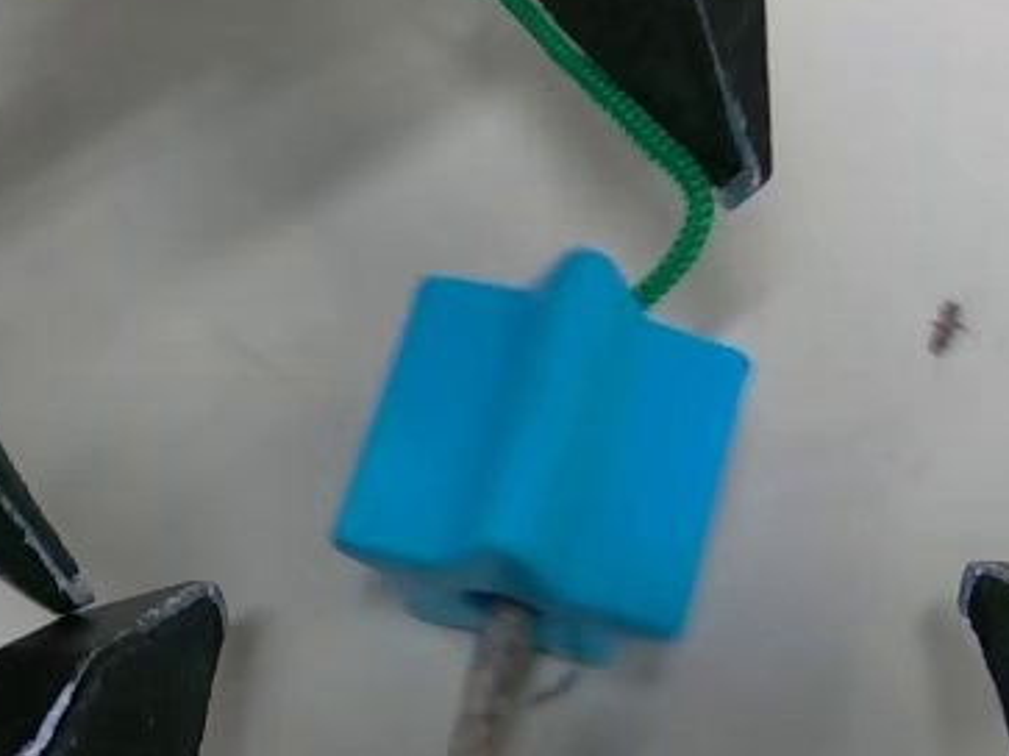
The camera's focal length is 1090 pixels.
Question: Tell me the width of the blue block in the real world. Tell me briefly.
Answer: About 3.1 cm, judging by the image.

Question: Find the distance between the blue block and the camera. Tell me briefly.
Answer: 9.1 cm or so.

